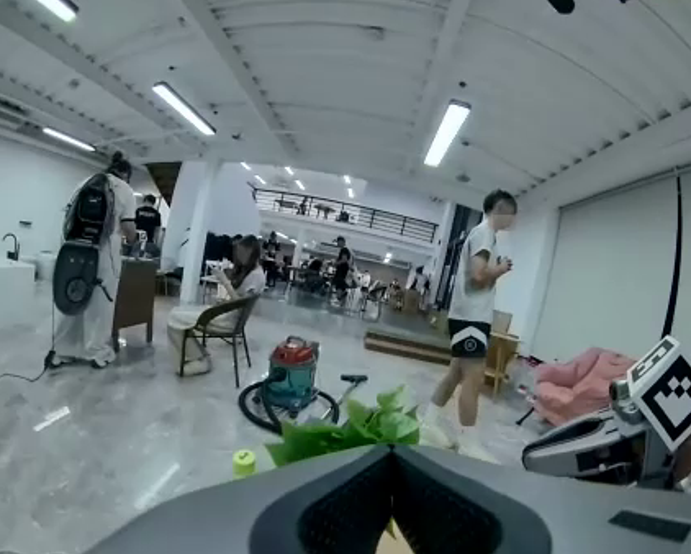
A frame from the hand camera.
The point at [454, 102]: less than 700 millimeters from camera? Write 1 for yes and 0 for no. 0
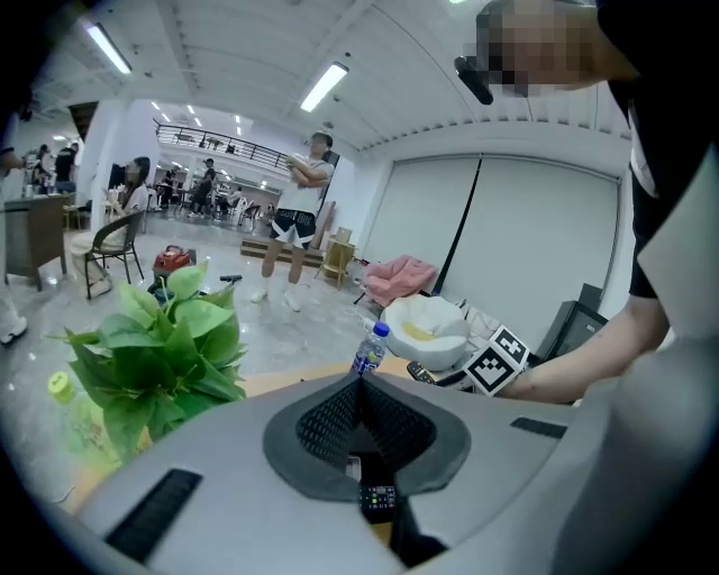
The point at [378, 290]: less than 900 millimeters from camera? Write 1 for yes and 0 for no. 0
